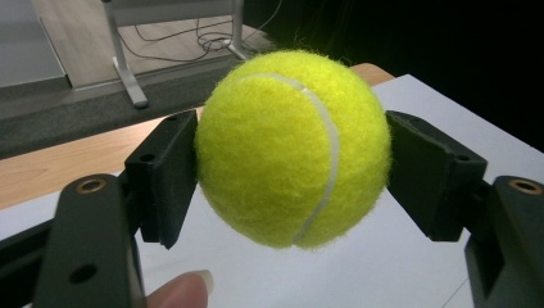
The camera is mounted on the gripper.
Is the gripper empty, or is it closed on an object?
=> The gripper is closed on an object.
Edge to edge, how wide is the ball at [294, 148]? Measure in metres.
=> Approximately 0.068 metres.
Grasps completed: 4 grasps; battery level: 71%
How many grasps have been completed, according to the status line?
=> 4 grasps
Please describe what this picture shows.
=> A yellow-green tennis ball is held between the two black jaws of a gripper above a white surface on a wooden table, with a fingertip visible below and cables on the floor in the background.
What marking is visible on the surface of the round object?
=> A curved, pale line runs across its fuzzy surface.
